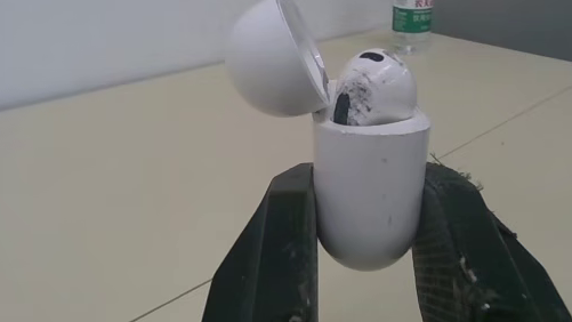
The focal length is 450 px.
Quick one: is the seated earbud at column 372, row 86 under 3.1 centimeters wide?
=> Yes.
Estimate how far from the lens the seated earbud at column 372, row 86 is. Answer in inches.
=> Approximately 2.9 inches.
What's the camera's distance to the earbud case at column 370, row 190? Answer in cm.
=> Approximately 7.5 centimeters.
